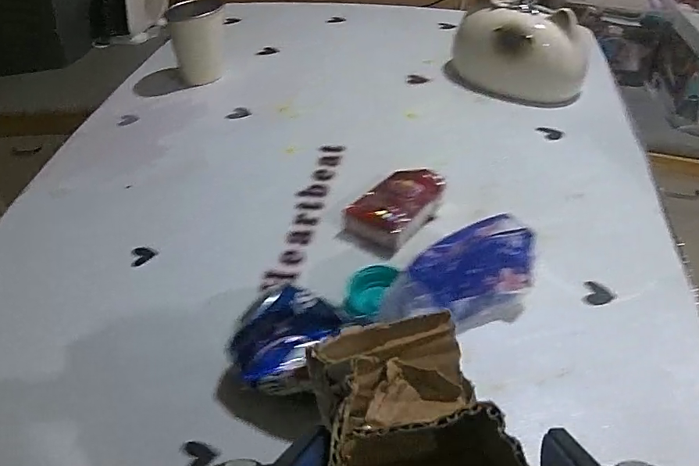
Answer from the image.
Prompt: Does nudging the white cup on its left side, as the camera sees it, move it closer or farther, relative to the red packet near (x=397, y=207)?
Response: closer

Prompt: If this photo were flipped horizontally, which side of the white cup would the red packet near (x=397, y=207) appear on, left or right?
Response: left

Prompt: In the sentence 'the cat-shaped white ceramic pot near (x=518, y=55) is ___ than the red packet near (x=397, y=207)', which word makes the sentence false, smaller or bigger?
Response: smaller

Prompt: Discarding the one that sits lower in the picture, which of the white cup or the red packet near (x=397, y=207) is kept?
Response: the white cup

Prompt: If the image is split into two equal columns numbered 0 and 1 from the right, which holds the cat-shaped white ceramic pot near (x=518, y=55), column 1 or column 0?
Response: column 0

